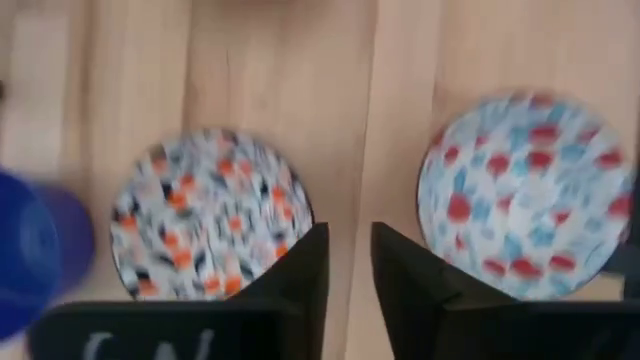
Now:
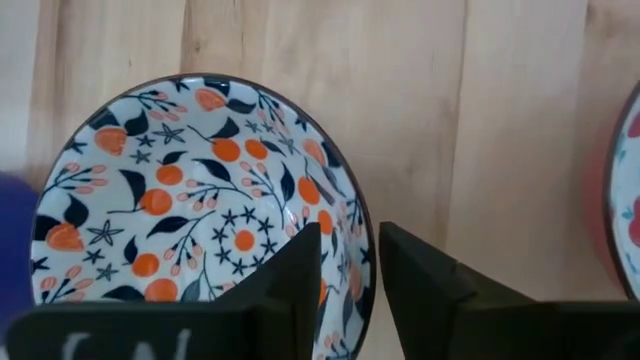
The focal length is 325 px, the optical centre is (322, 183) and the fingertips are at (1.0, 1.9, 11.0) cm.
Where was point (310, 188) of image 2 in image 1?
[279, 192]
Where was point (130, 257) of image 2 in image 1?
[162, 234]
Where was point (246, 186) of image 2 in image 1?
[236, 191]
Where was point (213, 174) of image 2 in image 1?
[215, 184]
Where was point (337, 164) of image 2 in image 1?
[296, 179]
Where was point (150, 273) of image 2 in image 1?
[174, 245]
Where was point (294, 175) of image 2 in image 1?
[269, 184]
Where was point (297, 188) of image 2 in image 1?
[270, 192]
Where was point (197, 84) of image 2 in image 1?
[217, 132]
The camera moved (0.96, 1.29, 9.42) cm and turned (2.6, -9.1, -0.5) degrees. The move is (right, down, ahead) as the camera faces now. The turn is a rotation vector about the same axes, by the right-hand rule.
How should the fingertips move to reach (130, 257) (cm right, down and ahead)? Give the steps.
In image 1: (162, 234)
Lens distortion: small
Corrected for the turn = (162, 234) rotated by (-2.6, 9.1, 0.5) degrees = (221, 245)
Disparity in x = 221 - 130 = 91 px
Pixels from centre = 221 - 322 = -101 px
Depth = (focal length * move right - pixels from centre * move ahead) / disparity = (325 * 0.96 - (-101) * 9.42) / 91 = (312 - (-951.42)) / 91 = 1263.42 / 91 = 13.9 cm
Right of the camera = (x - centre x) * depth / focal length = (130 - 322) * 13.9 / 325 = -8.2 cm
Down from the camera = (y - centre y) * depth / focal length = (257 - 183) * 13.9 / 325 = 3.2 cm
From the fingertips = (right, down, depth) - fingertips = (-8.2, 3.2, 13.9) - (1.0, 1.9, 11.0) = (-9.2, 1.3, 2.9) cm
Is that point where the fingertips would close? no
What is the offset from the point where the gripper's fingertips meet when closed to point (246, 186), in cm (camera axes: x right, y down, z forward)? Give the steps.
In image 1: (236, 191)
Lens distortion: small
Corrected for the turn = (236, 191) rotated by (-2.6, 9.1, 0.5) degrees = (289, 205)
Disparity in x = 289 - 246 = 43 px
Pixels from centre = 289 - 322 = -33 px
Depth = (focal length * move right - pixels from centre * move ahead) / disparity = (325 * 0.96 - (-33) * 9.42) / 43 = (312 - (-310.86)) / 43 = 622.86 / 43 = 14.5 cm
Right of the camera = (x - centre x) * depth / focal length = (246 - 322) * 14.5 / 325 = -3.4 cm
Down from the camera = (y - centre y) * depth / focal length = (186 - 183) * 14.5 / 325 = 0.1 cm
From the fingertips = (right, down, depth) - fingertips = (-3.4, 0.1, 14.5) - (1.0, 1.9, 11.0) = (-4.4, -1.8, 3.5) cm
Is that point where the fingertips would close? no
